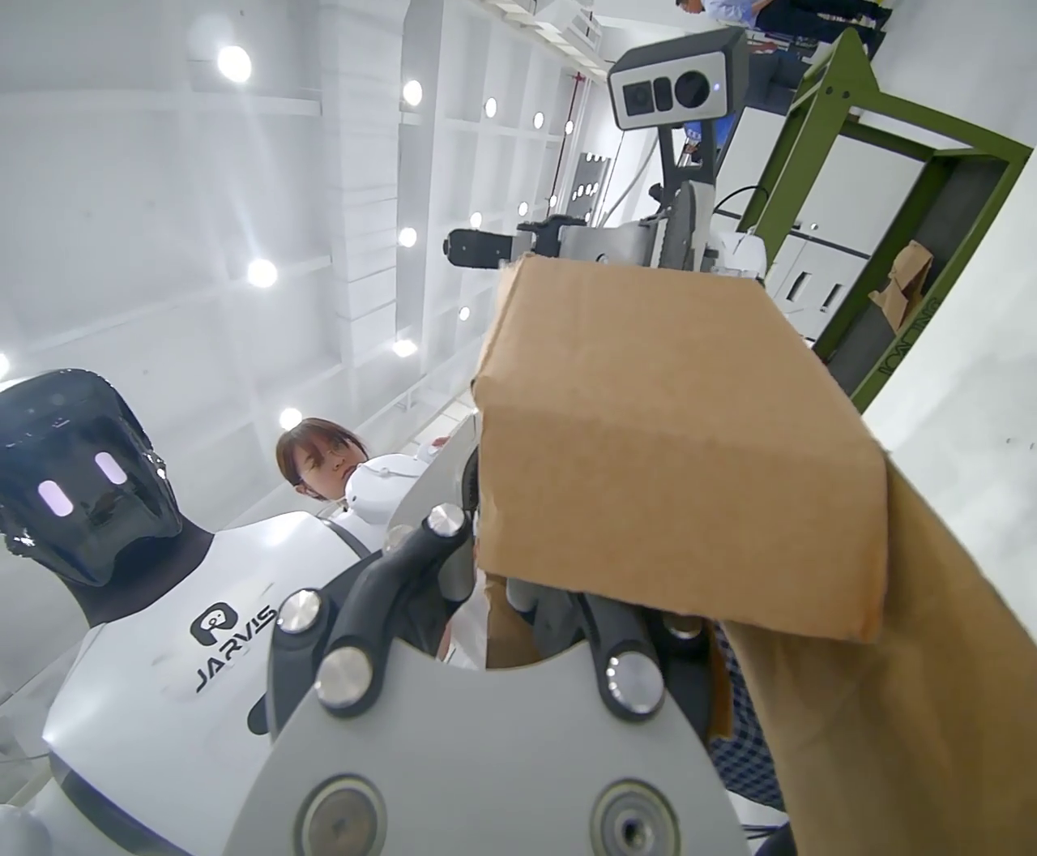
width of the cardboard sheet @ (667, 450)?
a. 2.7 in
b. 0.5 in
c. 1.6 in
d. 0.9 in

a

